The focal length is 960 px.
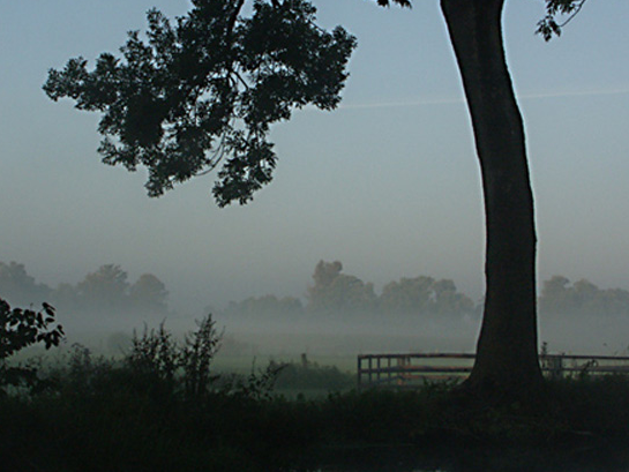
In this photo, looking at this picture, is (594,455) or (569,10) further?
(569,10)

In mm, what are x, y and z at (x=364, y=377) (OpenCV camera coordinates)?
(1477, 4224, 28864)

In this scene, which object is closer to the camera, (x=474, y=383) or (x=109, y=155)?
(x=474, y=383)

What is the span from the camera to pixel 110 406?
1214 cm

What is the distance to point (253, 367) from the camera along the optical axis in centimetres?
1411

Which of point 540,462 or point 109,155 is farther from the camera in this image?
point 109,155

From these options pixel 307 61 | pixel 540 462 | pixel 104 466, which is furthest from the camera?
pixel 307 61

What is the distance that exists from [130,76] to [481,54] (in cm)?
894

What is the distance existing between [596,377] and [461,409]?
427 centimetres

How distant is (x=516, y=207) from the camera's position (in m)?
17.2

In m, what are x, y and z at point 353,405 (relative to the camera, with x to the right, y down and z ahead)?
(0.65, 2.80, 16.04)

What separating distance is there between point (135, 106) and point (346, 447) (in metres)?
10.4

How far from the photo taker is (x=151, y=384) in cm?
1351

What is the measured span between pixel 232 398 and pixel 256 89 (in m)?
10.5

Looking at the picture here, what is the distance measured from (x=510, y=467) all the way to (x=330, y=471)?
251 centimetres

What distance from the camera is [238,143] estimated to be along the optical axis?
23.2 metres

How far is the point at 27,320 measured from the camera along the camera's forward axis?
12.6 meters

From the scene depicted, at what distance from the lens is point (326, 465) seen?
13.3 meters

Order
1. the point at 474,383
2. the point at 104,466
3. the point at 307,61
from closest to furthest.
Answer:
the point at 104,466, the point at 474,383, the point at 307,61

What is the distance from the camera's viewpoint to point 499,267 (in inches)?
672

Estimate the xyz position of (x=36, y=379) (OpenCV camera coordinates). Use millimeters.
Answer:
(-3584, 1841, 12464)

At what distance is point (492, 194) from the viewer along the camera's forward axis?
17308mm

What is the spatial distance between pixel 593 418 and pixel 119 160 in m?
13.0
